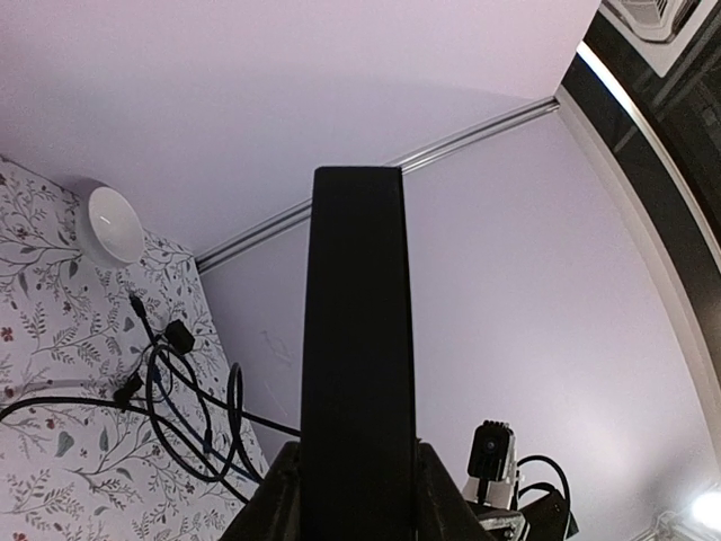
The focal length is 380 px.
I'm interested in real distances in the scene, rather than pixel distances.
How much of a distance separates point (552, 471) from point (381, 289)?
82.1 cm

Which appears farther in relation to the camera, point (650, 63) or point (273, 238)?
point (650, 63)

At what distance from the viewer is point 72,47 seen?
27.4 centimetres

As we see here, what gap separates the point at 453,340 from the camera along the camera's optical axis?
756 mm

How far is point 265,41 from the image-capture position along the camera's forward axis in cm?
39.7

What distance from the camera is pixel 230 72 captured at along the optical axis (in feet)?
1.379

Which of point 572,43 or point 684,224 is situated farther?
point 684,224

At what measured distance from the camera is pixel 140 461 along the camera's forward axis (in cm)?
37.8

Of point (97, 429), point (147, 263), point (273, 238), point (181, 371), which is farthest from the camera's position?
point (273, 238)

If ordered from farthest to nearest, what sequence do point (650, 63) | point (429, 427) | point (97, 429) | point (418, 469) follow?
point (650, 63) > point (429, 427) > point (97, 429) > point (418, 469)

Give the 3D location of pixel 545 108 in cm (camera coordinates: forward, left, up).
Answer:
(81.2, -46.2, 38.3)

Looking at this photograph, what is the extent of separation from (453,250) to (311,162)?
346 mm

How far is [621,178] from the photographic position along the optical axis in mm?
1940

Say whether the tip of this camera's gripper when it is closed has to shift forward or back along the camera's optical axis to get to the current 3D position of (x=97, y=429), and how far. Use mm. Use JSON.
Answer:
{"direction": "forward", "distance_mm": 246}

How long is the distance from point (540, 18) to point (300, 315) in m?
0.743

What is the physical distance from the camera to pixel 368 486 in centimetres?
7.3

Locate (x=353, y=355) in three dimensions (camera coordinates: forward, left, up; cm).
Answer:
(8.5, 0.1, -2.0)

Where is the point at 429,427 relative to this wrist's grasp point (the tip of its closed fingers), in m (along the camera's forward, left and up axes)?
(0.628, -0.146, -0.277)

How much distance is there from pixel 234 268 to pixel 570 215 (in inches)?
30.73

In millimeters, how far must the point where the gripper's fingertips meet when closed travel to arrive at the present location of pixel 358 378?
29

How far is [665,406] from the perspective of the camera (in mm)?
642

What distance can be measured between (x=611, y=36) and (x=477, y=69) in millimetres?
2010

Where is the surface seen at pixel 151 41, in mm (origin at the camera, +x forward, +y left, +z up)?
(323, 220, 240)

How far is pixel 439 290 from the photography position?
2.569ft

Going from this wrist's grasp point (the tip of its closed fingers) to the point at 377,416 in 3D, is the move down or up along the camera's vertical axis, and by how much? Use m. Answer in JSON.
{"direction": "up", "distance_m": 0.019}

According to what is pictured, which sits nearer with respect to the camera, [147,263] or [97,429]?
[97,429]

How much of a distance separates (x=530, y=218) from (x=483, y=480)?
64.0 cm
